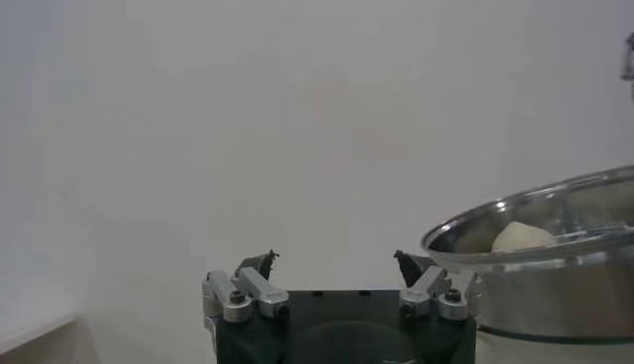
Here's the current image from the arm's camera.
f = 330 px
* **depth at pixel column 90, row 141:** 658 mm
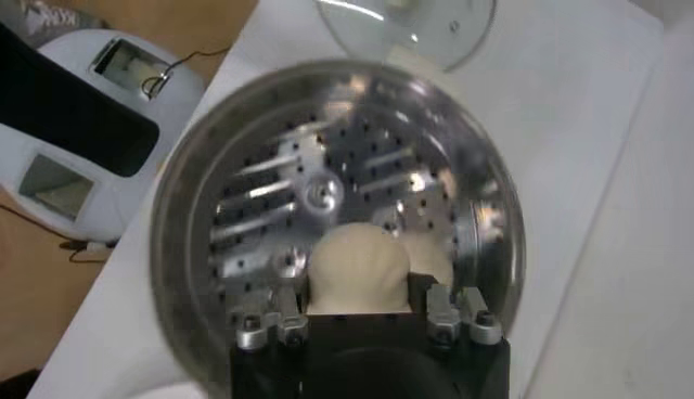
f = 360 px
* **depth at pixel column 308, row 131:** 356 mm
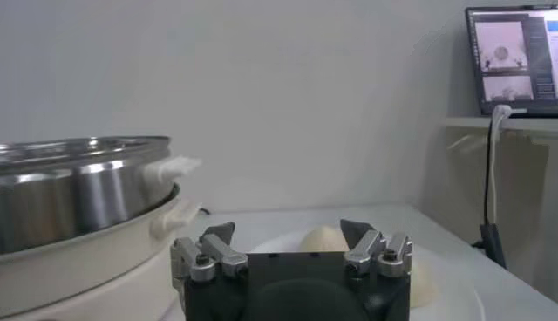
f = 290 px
* **depth at pixel column 275, row 58:** 659 mm
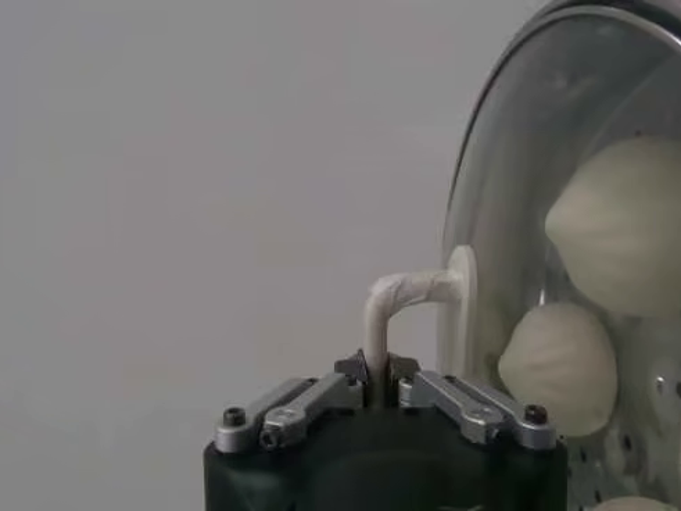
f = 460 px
* **depth at pixel column 114, row 432:** 496 mm
